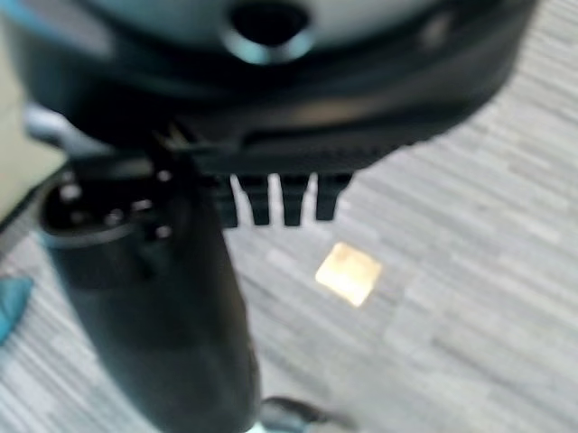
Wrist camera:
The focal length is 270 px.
Q: With point column 296, row 185 as zero, what's the depth of point column 528, row 345? Give it in centimetres. Tell me briefly.
A: Just about 43.0 cm.
Q: With point column 467, row 311 as zero, what's the depth of point column 542, row 192? Give it in centimetres. Tell me briefly.
A: Just about 9.7 cm.
Q: What's the camera's distance to point column 276, row 317? Give it in centimetres. Tell me briefly.
A: 60.9 cm from the camera.
Q: how far between point column 59, row 356 and point column 296, row 185
Give it in centimetres. Tell me briefly.
A: Best guess: 79.3 cm.
Q: Can you tell if point column 414, row 377 is more than 90 cm away from the camera? Yes or no?
A: No
Q: Point column 542, row 192 to point column 528, row 345, how far? Give it in centimetres. Tell me briefly.
A: About 37.9 cm apart.
